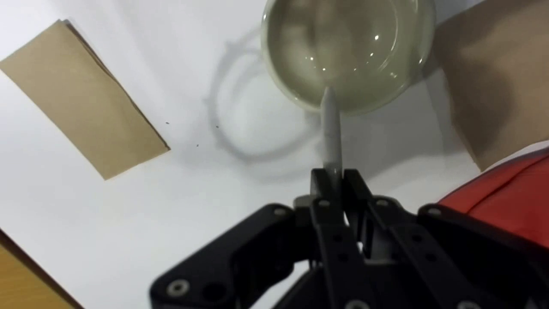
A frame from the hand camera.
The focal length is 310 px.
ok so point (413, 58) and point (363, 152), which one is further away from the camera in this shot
point (363, 152)
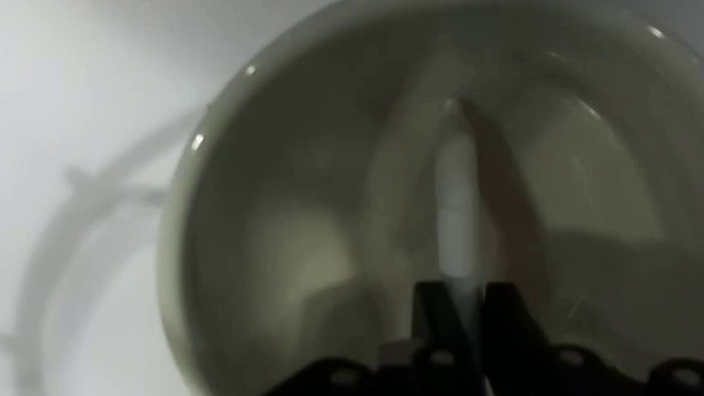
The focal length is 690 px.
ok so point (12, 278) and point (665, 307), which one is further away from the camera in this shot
point (12, 278)
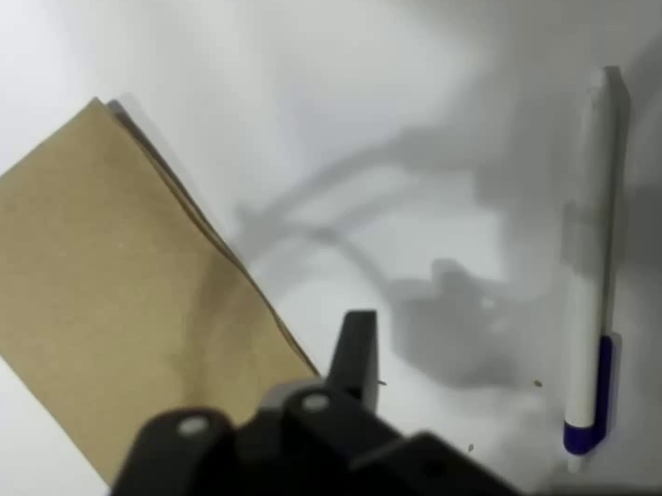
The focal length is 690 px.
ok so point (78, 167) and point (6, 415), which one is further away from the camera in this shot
point (6, 415)
